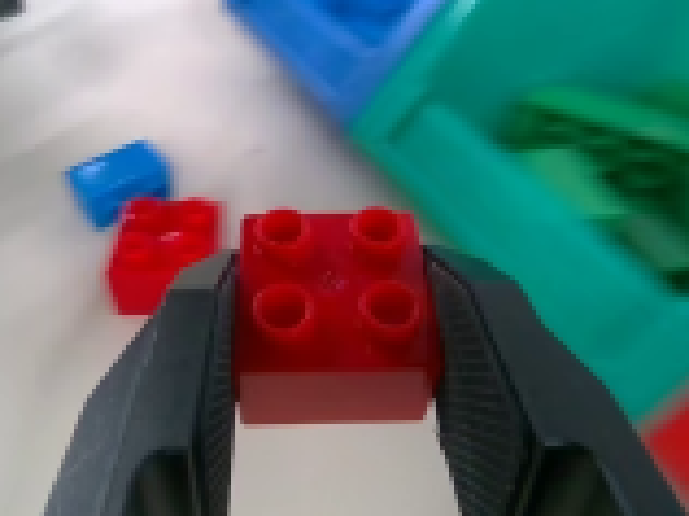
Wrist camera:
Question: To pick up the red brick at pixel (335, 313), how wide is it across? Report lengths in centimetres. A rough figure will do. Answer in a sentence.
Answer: The red brick at pixel (335, 313) measures 3 centimeters across.

